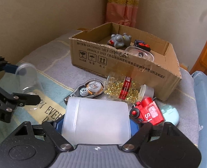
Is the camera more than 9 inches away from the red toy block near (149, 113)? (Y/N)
N
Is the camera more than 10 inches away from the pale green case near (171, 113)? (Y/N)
N
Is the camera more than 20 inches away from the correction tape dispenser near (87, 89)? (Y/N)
N
